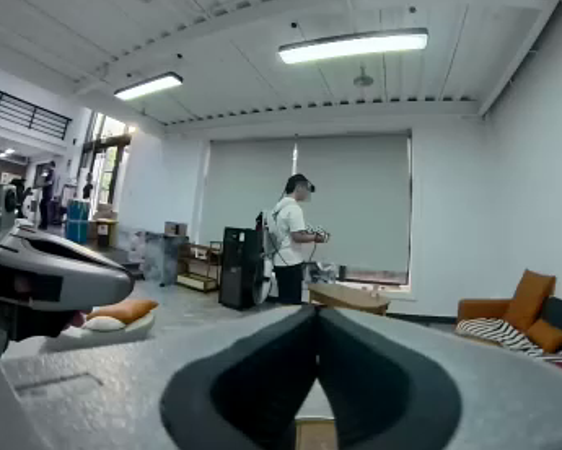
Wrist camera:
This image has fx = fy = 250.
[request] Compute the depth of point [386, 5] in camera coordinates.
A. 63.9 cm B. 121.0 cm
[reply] B.
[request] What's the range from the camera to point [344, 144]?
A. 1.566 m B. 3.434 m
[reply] B.
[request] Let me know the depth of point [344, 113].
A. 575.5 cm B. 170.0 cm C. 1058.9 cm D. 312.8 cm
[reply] D.
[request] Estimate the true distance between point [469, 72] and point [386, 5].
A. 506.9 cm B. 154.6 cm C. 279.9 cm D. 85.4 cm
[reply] B.
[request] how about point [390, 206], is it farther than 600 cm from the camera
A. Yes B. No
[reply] B.
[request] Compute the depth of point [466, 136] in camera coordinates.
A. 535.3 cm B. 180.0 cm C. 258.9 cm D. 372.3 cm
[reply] C.
